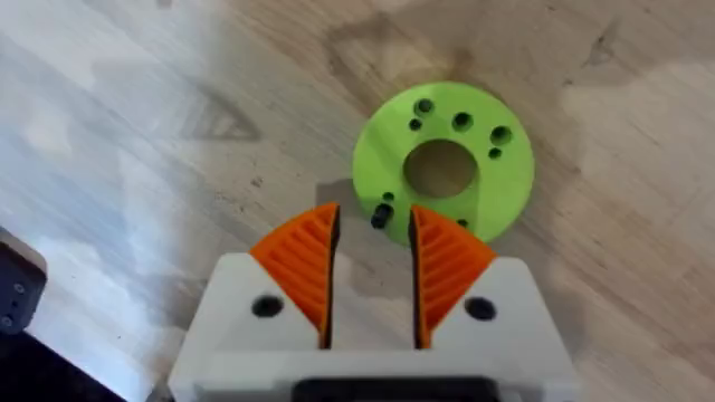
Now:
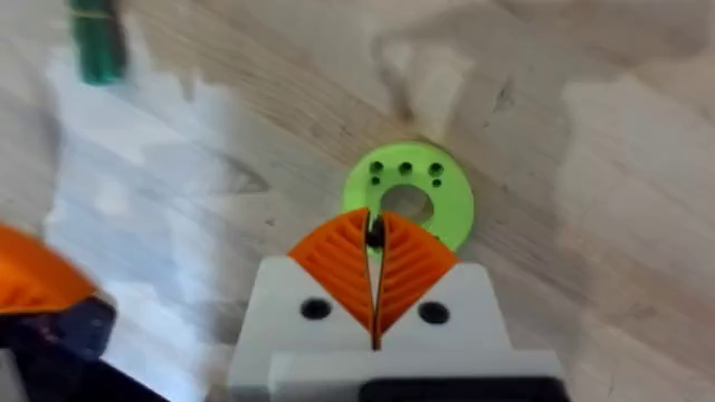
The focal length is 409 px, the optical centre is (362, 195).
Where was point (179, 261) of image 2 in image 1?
[132, 222]
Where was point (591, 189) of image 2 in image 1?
[689, 185]
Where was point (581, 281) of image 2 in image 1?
[647, 302]
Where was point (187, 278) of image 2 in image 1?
[140, 244]
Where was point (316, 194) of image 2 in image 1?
[323, 153]
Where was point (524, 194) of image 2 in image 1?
[599, 183]
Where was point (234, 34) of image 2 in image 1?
out of view
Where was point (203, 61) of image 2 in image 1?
out of view
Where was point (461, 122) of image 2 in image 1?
[536, 75]
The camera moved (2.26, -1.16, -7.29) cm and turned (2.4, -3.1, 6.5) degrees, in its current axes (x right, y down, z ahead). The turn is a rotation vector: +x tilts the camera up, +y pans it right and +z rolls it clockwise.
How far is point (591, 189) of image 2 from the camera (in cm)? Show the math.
In image 1: (689, 185)
Lens distortion: small
Corrected for the turn = (689, 185) rotated by (-2.4, 3.1, -6.5) degrees = (724, 162)
Parallax in x = 724 - 591 = 133 px
Pixels from centre = 724 - 362 = 362 px
Depth = (focal length · move right - pixels from centre · move ahead) / parallax = (409 · 2.26 - 362 · (-7.29)) / 133 = (924.34 - (-2638.98)) / 133 = 3563.32 / 133 = 26.8 cm
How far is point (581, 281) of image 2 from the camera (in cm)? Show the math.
In image 1: (647, 302)
Lens distortion: small
Corrected for the turn = (647, 302) rotated by (-2.4, 3.1, -6.5) degrees = (696, 289)
Parallax in x = 696 - 581 = 115 px
Pixels from centre = 696 - 362 = 334 px
Depth = (focal length · move right - pixels from centre · move ahead) / parallax = (409 · 2.26 - 334 · (-7.29)) / 115 = (924.34 - (-2434.86)) / 115 = 3359.2 / 115 = 29.2 cm
